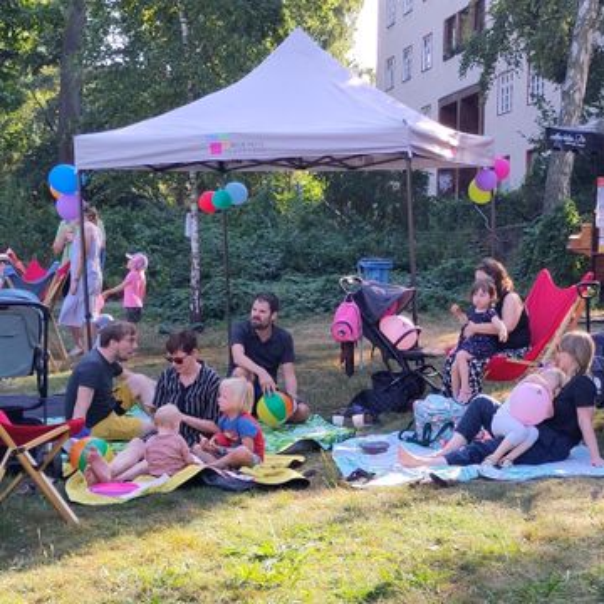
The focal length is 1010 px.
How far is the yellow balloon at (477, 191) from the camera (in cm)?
1089.8
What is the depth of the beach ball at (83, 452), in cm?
570.7
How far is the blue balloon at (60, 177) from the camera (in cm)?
963.3
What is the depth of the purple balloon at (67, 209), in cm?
1024.2
